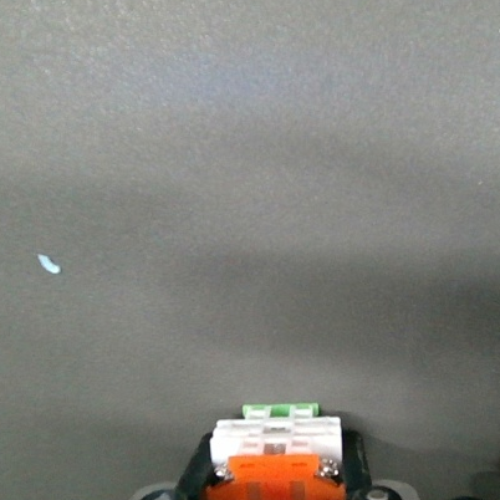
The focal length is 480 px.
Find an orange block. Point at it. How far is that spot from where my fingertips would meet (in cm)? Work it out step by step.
Where the fingertips would meet: pixel (283, 482), depth ≈ 16.4 cm
Orange block: pixel (273, 486), depth ≈ 12.4 cm
Forward = object depth - fingertip depth = 12.4 - 16.4 = -4.0 cm
Right of the fingertips ≈ 0.0 cm
Down from the fingertips ≈ -1.4 cm
Distance = √(forward² + right² + down²) = √((-4.0)² + 0.0² + (-1.4)²) = 4.2 cm
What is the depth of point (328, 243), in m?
0.138
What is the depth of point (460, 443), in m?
0.155
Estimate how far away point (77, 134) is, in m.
0.130
